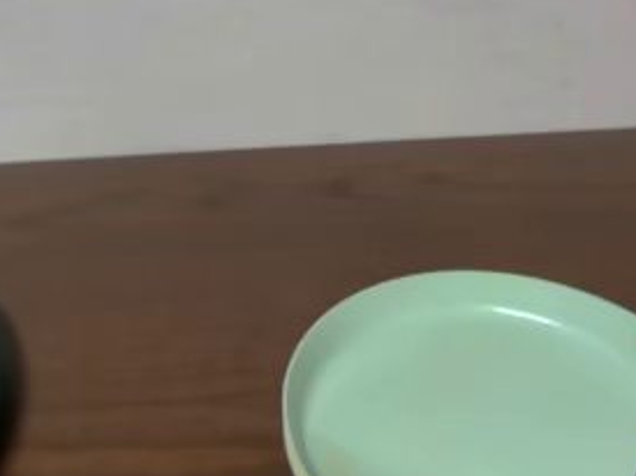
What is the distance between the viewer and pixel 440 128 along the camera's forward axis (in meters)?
0.642

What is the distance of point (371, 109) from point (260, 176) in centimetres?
11.6

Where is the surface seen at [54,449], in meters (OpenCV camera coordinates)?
(-0.119, 0.095, 0.326)

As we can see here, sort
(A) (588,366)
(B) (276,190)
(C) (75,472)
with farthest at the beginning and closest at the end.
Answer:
1. (B) (276,190)
2. (A) (588,366)
3. (C) (75,472)

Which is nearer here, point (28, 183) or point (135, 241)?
point (135, 241)

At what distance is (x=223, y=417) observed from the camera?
0.347 meters

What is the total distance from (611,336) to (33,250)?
344 mm

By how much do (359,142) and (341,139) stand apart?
0.016 meters

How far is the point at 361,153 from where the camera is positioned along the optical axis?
617mm

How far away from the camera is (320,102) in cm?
61.4

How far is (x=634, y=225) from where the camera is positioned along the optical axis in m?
0.515

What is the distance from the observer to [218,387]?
0.365m

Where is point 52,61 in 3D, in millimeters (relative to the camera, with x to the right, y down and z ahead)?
(-206, -137, 563)

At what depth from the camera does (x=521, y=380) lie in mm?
358

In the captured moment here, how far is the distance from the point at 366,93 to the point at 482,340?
29.5 cm

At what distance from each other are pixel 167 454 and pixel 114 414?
38 mm

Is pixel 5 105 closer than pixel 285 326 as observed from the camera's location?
No

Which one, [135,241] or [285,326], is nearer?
[285,326]

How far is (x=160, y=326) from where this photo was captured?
0.406m

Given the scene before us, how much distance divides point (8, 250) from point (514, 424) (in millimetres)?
329

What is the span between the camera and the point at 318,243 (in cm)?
48.8

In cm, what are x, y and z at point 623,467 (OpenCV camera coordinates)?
(12.3, 9.4, 31.7)

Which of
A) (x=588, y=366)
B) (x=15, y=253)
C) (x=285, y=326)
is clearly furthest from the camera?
(x=15, y=253)
